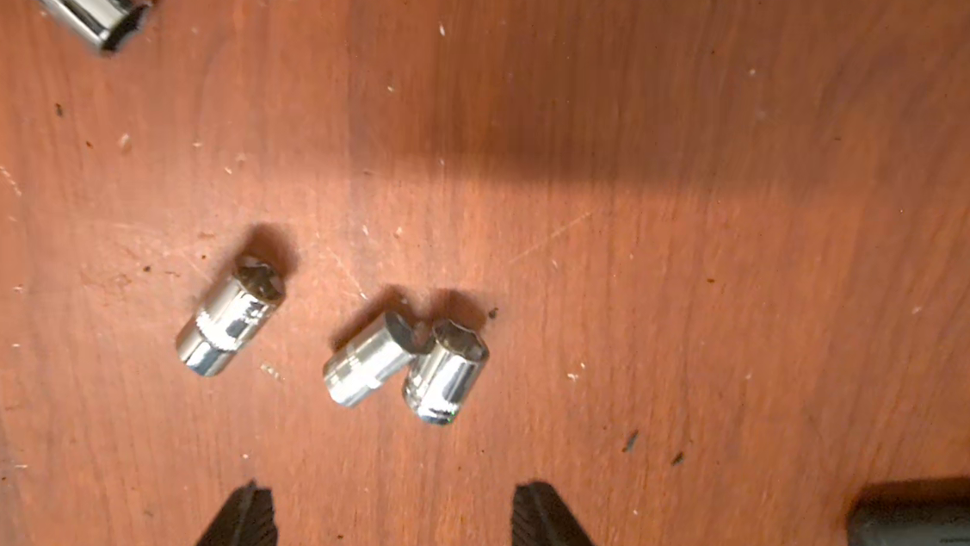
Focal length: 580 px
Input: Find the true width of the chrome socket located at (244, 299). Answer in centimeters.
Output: 1.5 centimeters.
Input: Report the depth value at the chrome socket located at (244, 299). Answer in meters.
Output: 0.143 meters.
